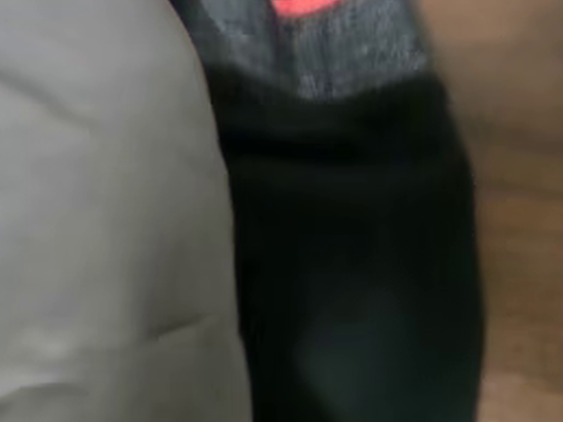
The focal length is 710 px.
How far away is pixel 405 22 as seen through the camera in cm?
22.9

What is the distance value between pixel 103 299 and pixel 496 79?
144 millimetres

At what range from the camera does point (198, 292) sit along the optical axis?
0.574 ft

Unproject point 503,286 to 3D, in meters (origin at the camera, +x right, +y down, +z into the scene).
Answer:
(0.066, 0.022, 0.215)

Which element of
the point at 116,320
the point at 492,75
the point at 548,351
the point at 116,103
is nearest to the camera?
the point at 116,320

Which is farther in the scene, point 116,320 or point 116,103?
point 116,103

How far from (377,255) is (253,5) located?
85mm

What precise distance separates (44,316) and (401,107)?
0.122 meters

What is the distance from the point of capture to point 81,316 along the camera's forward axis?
0.164 m

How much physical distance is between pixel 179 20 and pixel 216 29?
0.041ft

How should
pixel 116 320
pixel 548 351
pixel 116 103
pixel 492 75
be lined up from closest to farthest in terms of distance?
pixel 116 320
pixel 116 103
pixel 548 351
pixel 492 75

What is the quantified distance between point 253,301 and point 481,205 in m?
0.079

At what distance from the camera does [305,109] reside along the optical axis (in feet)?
0.705

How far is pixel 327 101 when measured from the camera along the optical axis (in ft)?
0.726

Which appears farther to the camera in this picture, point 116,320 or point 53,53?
point 53,53

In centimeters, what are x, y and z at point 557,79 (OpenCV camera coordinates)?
(8.6, -4.1, 22.7)

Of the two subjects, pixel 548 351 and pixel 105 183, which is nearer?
pixel 105 183

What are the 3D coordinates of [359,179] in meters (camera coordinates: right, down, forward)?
(0.022, -0.009, 0.209)

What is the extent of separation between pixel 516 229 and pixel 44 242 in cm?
13.8

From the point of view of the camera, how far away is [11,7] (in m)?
0.196

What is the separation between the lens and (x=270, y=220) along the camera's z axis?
7.86 inches

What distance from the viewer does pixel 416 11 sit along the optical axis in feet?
0.802

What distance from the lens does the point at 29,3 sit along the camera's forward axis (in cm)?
19.6
